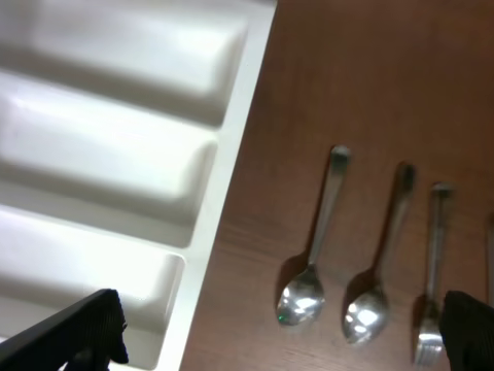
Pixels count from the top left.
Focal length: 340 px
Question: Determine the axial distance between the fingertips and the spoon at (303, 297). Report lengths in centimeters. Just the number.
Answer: 17.6

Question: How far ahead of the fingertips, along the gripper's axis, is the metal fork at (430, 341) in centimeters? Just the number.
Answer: 16.7

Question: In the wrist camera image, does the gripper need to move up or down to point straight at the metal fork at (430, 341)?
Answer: down

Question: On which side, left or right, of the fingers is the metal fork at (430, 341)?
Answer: right

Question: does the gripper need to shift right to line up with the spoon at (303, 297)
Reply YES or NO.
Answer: YES.

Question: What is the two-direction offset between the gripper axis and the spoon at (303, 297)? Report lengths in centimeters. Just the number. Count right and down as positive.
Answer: [2.3, 16.2]

